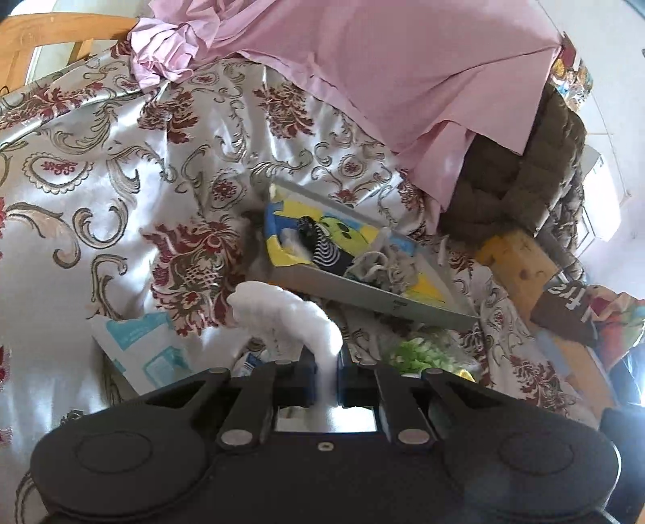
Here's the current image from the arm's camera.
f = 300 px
the point at column 284, row 178/the point at column 411, row 225 farther from lens ... The point at column 411, row 225.
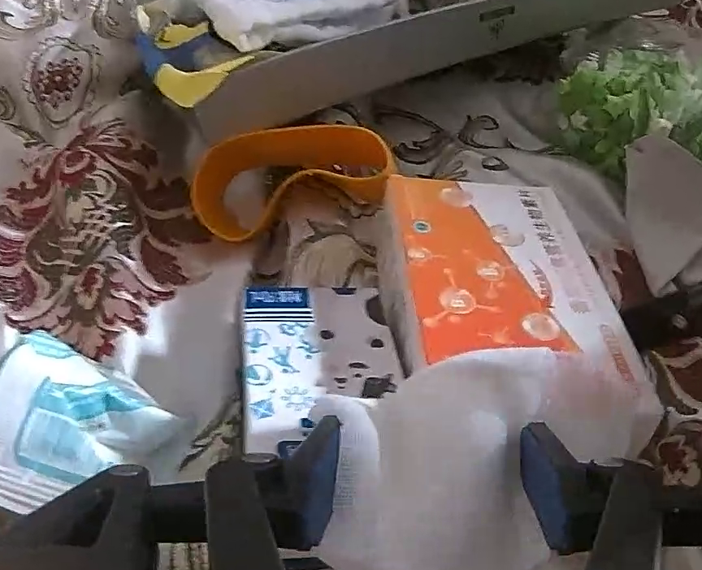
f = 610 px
the point at column 477, row 254/the point at column 686, row 78 farther from lens ... The point at column 686, row 78.
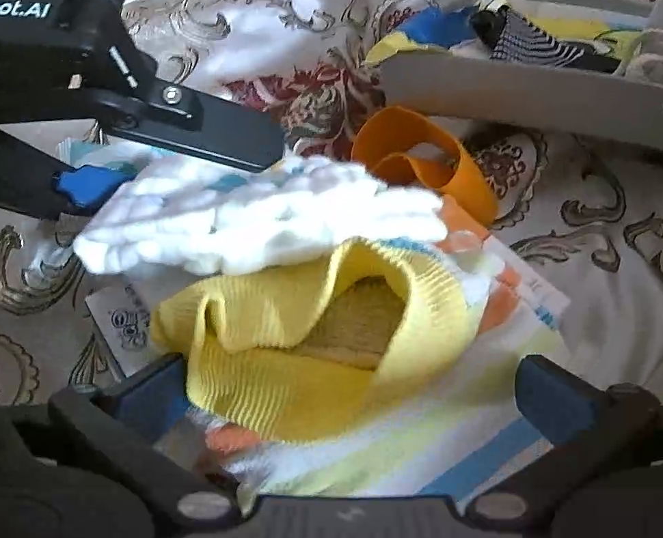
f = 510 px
the point at column 638, row 231/the point at column 605, row 91 farther from lens ... The point at column 638, row 231.
